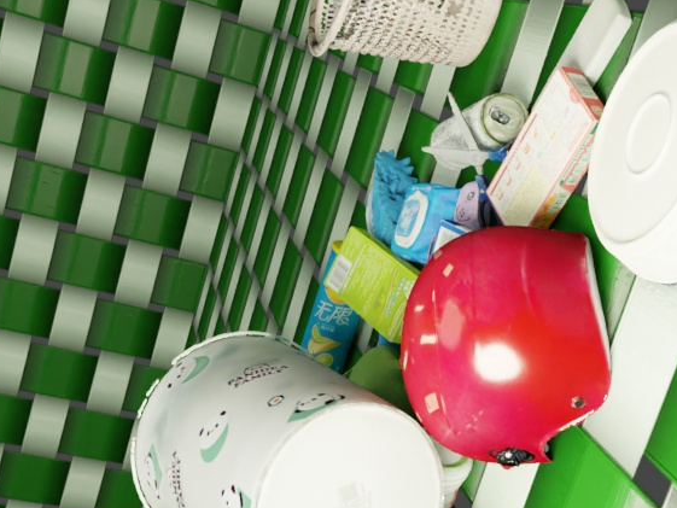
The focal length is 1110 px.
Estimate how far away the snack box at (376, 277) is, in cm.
135.0
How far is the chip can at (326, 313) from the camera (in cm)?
155.5
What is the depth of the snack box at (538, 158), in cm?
102.0
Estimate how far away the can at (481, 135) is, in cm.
119.5
